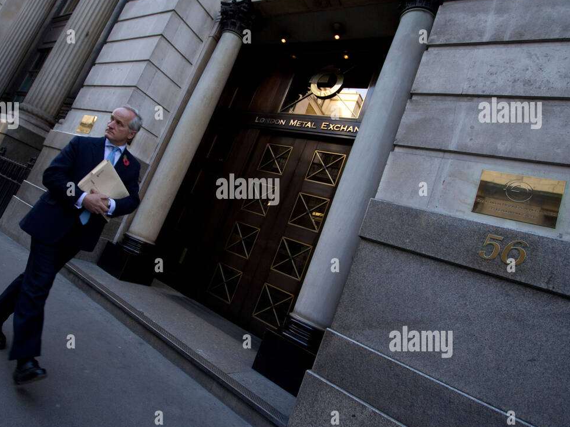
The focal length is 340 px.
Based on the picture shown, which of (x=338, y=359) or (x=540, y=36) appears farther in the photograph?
(x=540, y=36)

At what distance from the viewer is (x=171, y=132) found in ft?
24.7

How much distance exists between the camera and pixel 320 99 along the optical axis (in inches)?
318

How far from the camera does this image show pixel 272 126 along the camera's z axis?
8.11 metres

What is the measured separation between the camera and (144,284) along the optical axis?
259 inches

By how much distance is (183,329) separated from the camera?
4.79m

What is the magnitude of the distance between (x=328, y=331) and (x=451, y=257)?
1346 millimetres

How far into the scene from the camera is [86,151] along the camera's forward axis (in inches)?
107

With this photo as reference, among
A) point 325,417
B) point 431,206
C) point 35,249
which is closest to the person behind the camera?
point 35,249

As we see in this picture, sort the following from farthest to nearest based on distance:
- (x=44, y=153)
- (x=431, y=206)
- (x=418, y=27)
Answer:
(x=44, y=153), (x=418, y=27), (x=431, y=206)

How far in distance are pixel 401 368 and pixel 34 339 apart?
302 centimetres

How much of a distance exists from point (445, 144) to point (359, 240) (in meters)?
1.37

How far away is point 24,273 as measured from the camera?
2.54 meters

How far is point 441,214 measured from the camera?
11.6 feet

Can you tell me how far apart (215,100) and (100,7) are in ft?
15.6

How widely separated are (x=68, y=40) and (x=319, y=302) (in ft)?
30.3

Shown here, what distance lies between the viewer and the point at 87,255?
6.44 metres

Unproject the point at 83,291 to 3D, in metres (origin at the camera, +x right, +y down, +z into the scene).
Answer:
(-3.22, 1.25, 5.14)

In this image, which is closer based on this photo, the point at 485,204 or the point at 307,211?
the point at 485,204

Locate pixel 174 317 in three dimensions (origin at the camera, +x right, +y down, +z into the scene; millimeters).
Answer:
(-1754, 1639, 5246)

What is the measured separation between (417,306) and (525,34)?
10.4 ft

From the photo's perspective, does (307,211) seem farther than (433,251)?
Yes

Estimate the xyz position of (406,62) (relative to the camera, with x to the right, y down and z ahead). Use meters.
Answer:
(1.73, -2.19, 5.23)
